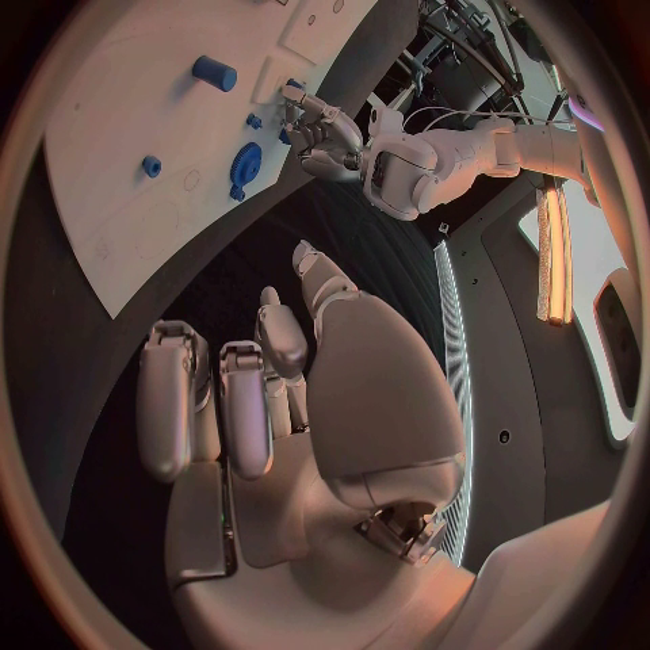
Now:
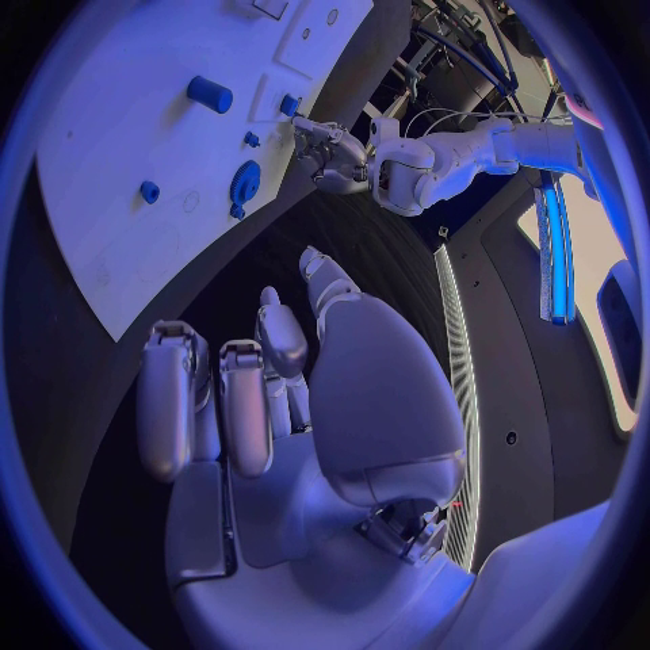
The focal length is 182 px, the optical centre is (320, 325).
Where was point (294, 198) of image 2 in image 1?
[295, 184]
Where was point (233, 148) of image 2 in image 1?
[235, 128]
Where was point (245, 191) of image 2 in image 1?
[246, 173]
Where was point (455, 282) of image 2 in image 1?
[454, 279]
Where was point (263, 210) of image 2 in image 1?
[263, 194]
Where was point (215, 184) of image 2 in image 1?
[216, 164]
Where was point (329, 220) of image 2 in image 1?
[329, 209]
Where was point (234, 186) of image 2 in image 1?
[235, 167]
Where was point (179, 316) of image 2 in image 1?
[176, 297]
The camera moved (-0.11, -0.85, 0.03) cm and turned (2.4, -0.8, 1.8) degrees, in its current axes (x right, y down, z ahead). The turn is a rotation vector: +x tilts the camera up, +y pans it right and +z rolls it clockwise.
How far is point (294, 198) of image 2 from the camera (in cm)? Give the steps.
Match in image 1: (295, 184)
Lens distortion: too large to triangulate
Depth by eye ≈ 53.5 cm
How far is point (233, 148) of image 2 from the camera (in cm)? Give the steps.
Match in image 1: (235, 128)
Lens distortion: too large to triangulate
Depth by eye ≈ 16.8 cm
